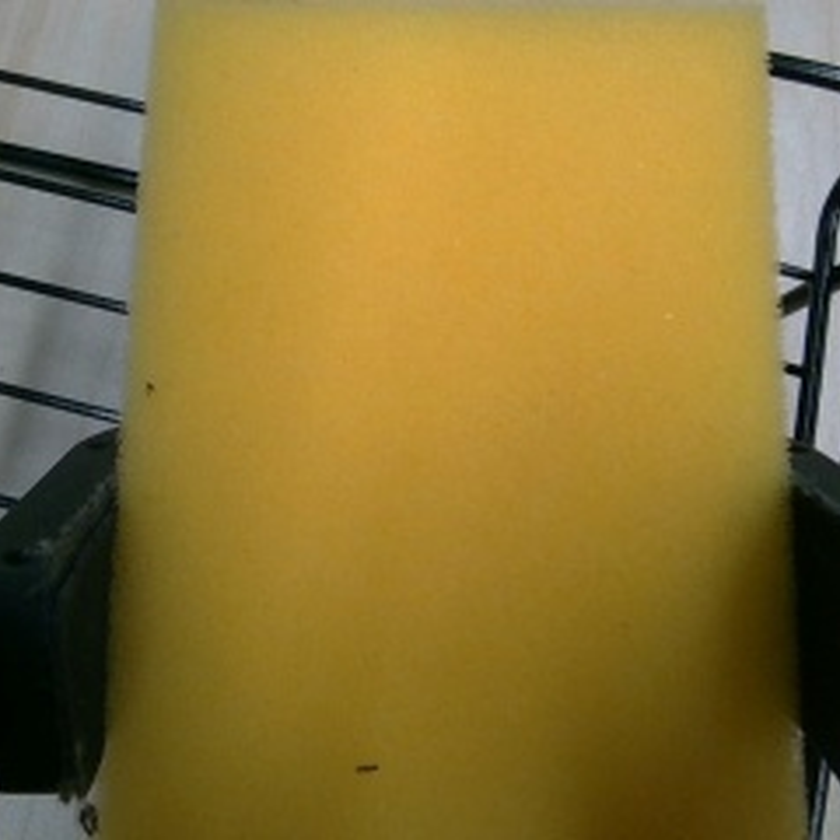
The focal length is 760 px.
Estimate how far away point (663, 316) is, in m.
0.08
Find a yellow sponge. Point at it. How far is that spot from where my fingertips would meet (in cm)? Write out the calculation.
Where the fingertips would meet: pixel (432, 470), depth ≈ 11.4 cm
Yellow sponge: pixel (453, 596), depth ≈ 7.3 cm
Ahead = object depth - fingertip depth = 7.3 - 11.4 = -4.1 cm
Right of the fingertips ≈ -0.1 cm
Down from the fingertips ≈ 0.9 cm
Total distance = √(ahead² + right² + down²) = √((-4.1)² + (-0.1)² + 0.9²) = 4.2 cm
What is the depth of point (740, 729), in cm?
7.5
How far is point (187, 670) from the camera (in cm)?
7.4
